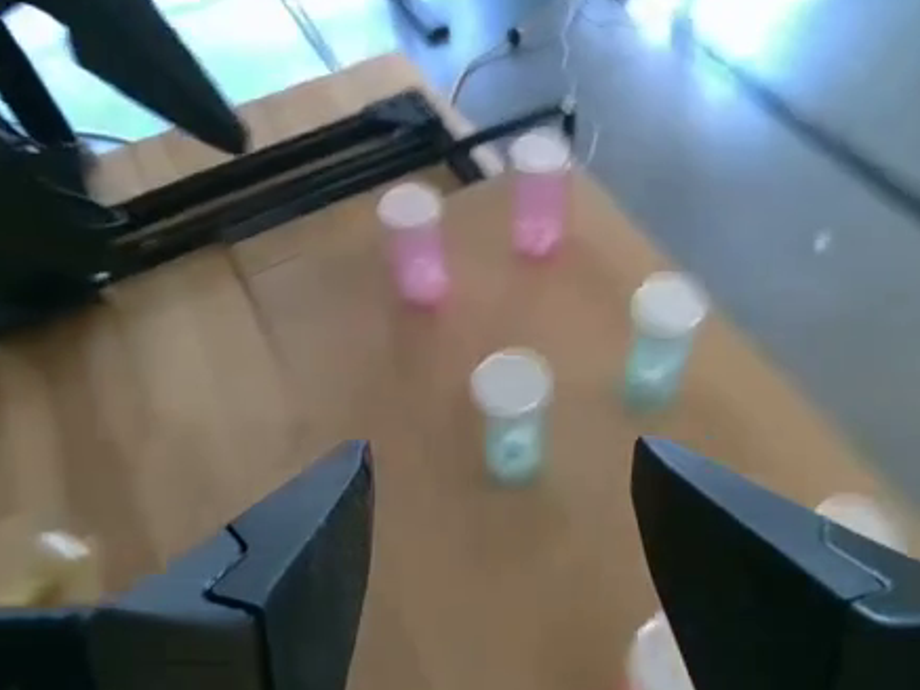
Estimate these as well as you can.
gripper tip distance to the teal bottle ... 125 millimeters
